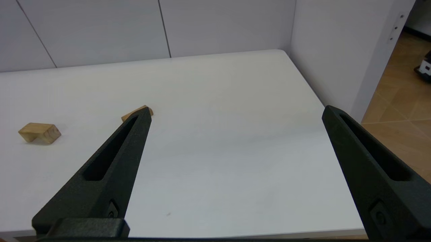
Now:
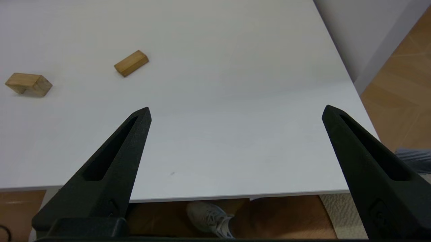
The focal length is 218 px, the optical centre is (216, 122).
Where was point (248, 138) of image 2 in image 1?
[244, 178]
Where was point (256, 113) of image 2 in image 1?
[252, 155]
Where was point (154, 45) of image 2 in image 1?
[159, 102]
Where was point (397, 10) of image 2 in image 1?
[360, 65]
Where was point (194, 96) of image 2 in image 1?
[192, 142]
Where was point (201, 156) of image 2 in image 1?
[198, 195]
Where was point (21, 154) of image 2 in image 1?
[14, 197]
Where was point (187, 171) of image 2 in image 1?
[182, 211]
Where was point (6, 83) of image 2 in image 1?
[19, 131]
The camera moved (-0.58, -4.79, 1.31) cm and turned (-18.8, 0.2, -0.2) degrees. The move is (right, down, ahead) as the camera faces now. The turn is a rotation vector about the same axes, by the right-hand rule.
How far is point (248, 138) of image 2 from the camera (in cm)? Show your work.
In image 1: (244, 178)
Lens distortion: small
Without the rotation = (244, 178) rotated by (18.8, -0.2, 0.2) degrees = (242, 105)
Shift in y = 105 − 138 = -33 px
Pixels from centre = 105 − 122 = -17 px
Depth = (focal length × move down − pixels from centre × move ahead) / shift = (218 × (-4.79) − (-17) × 1.31) / (-33) = (-1044.22 − (-22.27)) / (-33) = -1021.95 / (-33) = 31.0 cm
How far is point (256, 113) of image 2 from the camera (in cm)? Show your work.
In image 1: (252, 155)
Lens distortion: small
Without the rotation = (252, 155) rotated by (18.8, -0.2, 0.2) degrees = (251, 83)
Shift in y = 83 − 113 = -30 px
Pixels from centre = 83 − 122 = -39 px
Depth = (focal length × move down − pixels from centre × move ahead) / shift = (218 × (-4.79) − (-39) × 1.31) / (-30) = (-1044.22 − (-51.09)) / (-30) = -993.13 / (-30) = 33.1 cm
